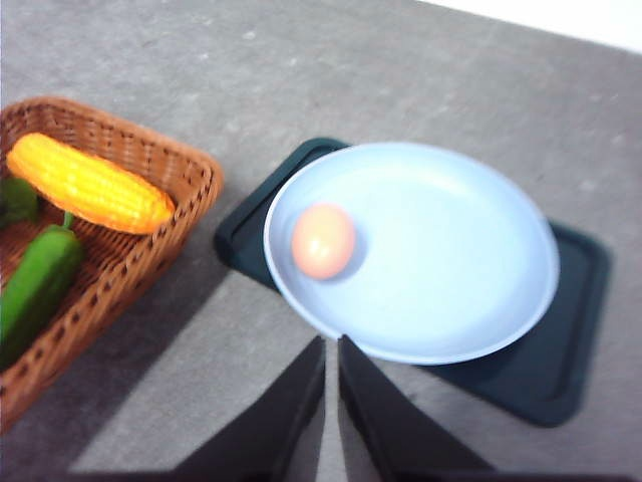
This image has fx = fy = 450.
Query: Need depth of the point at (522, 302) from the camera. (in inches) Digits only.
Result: 11.5
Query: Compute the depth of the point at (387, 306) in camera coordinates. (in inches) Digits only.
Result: 11.9
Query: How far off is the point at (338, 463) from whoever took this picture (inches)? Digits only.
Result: 9.7
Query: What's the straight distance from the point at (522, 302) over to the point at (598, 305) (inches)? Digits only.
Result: 2.4
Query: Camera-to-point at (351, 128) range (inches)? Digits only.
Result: 17.2
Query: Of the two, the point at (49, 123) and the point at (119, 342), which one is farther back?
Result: point at (49, 123)
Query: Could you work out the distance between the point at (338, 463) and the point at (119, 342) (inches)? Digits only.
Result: 6.1
